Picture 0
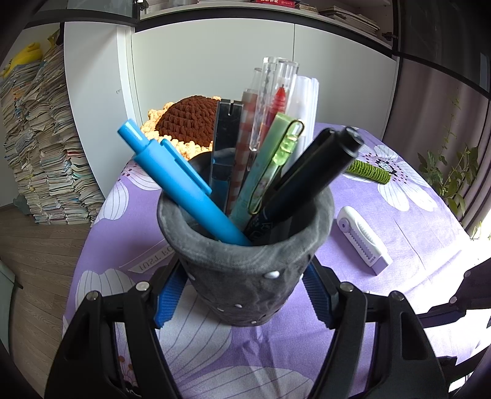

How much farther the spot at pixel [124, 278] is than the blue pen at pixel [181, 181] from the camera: 7 cm.
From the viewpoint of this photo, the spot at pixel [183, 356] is 9 cm away.
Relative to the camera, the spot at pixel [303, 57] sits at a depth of 47 cm.
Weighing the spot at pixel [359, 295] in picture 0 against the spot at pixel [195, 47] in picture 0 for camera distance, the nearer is the spot at pixel [359, 295] in picture 0.
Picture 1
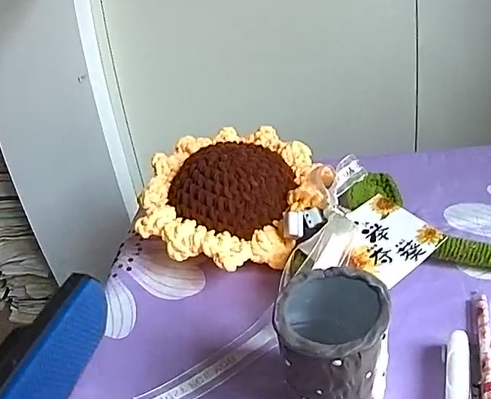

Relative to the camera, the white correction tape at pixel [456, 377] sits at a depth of 28 cm.
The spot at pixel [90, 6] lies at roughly 68 cm from the camera.
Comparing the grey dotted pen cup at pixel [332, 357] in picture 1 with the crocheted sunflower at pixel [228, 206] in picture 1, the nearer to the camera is the grey dotted pen cup.
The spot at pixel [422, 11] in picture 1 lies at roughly 67 cm from the camera.
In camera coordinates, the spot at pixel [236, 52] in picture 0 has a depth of 45 cm.
